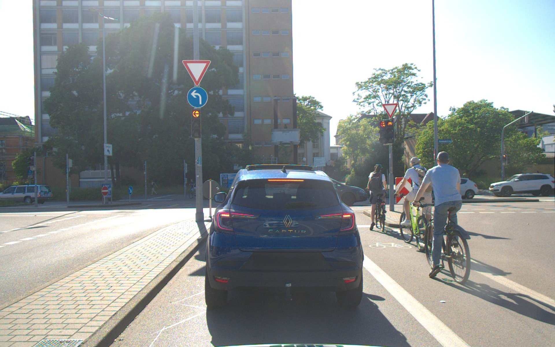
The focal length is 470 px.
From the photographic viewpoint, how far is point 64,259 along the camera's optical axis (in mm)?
8504

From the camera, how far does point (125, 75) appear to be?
50.7m

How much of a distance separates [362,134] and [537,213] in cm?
6057

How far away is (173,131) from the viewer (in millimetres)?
53216

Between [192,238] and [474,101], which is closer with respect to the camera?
[192,238]

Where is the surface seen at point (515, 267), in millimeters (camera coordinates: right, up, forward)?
(3830, -1511, 7643)

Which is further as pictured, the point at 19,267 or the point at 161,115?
the point at 161,115

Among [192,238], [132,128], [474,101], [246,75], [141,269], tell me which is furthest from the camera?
[246,75]

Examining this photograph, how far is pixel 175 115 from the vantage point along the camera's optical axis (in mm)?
51125

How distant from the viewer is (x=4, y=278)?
6.97 m

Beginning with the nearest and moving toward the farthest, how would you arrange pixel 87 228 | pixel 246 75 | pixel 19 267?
pixel 19 267 → pixel 87 228 → pixel 246 75

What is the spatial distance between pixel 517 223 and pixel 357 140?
6312 centimetres

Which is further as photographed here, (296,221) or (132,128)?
(132,128)

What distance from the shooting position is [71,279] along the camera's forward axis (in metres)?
6.27

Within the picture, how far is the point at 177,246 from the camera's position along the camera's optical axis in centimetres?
900

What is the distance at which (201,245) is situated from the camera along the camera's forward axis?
9531mm

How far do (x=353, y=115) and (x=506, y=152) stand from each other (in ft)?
106

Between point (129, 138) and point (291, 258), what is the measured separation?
46755mm

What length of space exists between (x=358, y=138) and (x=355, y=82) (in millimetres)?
10559

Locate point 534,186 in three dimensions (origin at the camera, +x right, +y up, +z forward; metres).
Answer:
(18.86, -1.12, 34.85)

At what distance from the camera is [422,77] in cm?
6836

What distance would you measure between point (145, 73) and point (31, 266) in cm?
4503

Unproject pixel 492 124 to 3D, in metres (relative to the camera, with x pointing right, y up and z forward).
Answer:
(18.81, 3.93, 41.65)
